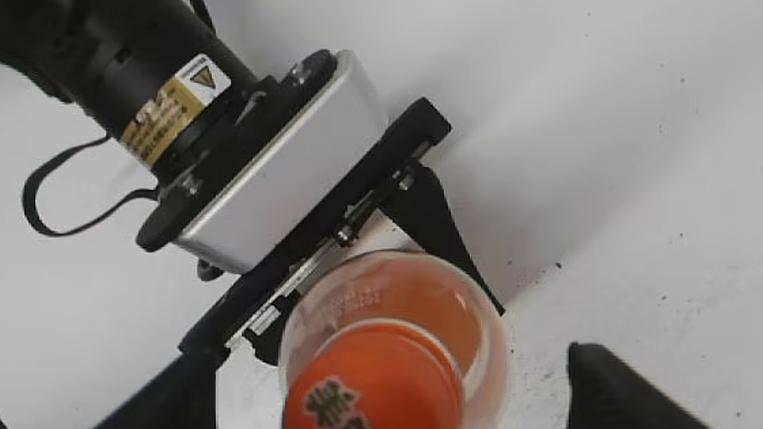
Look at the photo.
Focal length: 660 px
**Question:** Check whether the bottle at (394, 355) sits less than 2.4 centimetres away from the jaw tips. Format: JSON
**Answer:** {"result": true}

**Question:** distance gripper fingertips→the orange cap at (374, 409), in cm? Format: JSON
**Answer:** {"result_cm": 0.7}

